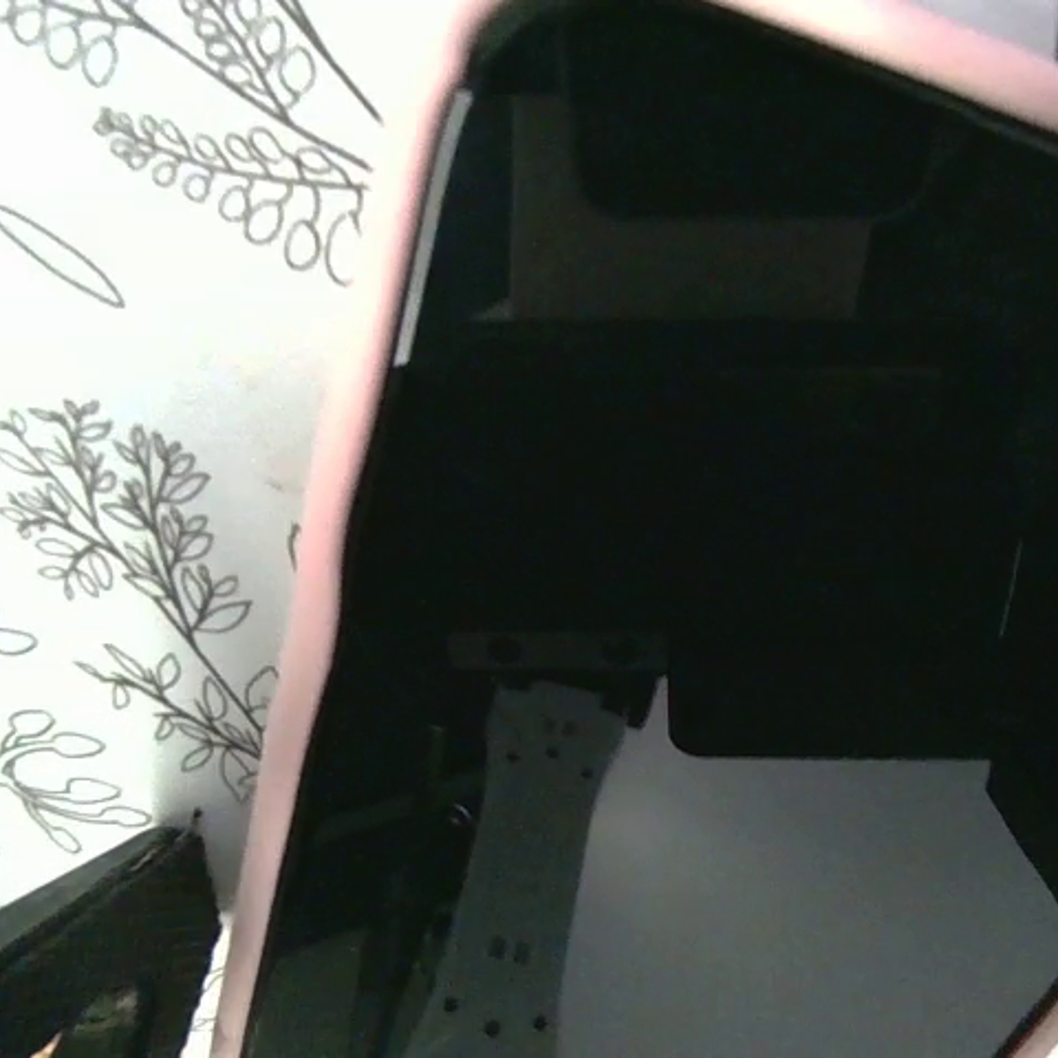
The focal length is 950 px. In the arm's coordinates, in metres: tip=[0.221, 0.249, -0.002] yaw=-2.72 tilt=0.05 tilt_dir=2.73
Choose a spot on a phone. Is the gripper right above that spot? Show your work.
Phone: pixel (858, 552)
Going straight down, the gripper lands at: (668, 874)
Error right in the image ≈ 0.015 m
Error up in the image ≈ 0.038 m
Image right, in the arm's axes = (cos(yaw), sin(yaw)) = (cos(-2.72), sin(-2.72)) = (-0.912, -0.409)
Image up, in the arm's axes = (-sin(yaw), cos(yaw)) = (0.409, -0.912)
Move = error right · image right + error up · image up = 0.015 · (-0.912, -0.409) + 0.038 · (0.409, -0.912) = (0.002, -0.041) m
Target = tip + move = (0.221, 0.249) + (0.002, -0.041) = (0.223, 0.208) m
Length of the move = √(0.002² + (-0.041)²) = 0.041 m
Lined up (within 0.02 m)? 0.041 ≥ 0.02, so no
